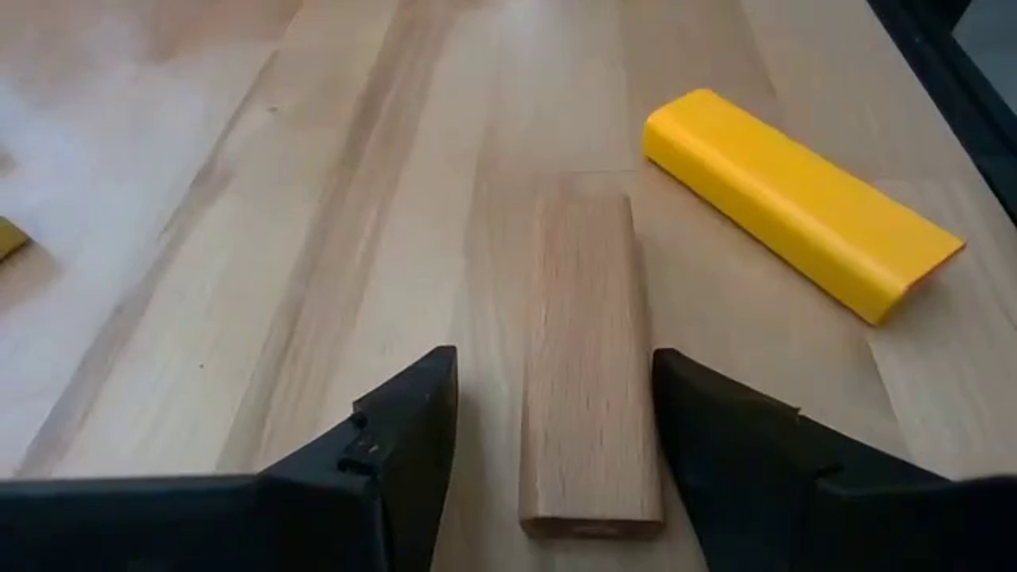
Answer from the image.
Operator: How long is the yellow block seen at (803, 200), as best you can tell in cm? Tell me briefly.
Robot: Approximately 7.5cm.
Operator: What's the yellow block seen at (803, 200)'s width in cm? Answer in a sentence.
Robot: My estimate is 2.6cm.
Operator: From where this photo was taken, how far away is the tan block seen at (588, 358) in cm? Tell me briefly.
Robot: 9.9cm, roughly.
